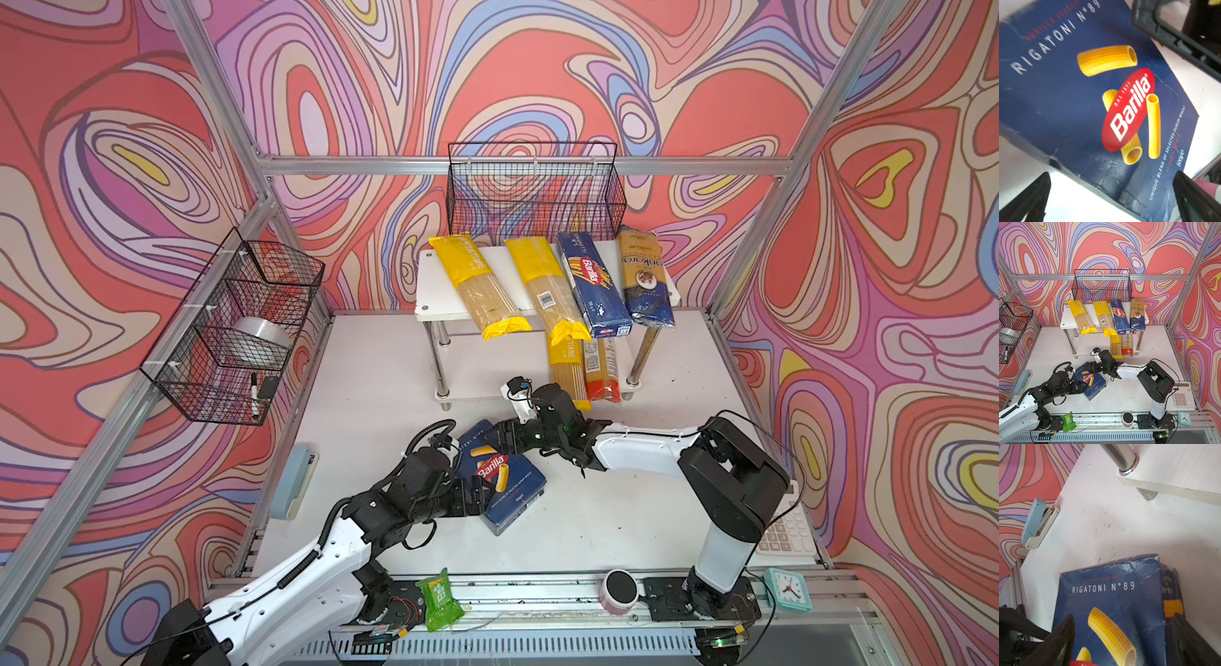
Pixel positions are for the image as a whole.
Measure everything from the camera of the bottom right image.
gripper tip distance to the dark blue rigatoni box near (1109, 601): 3.8 cm
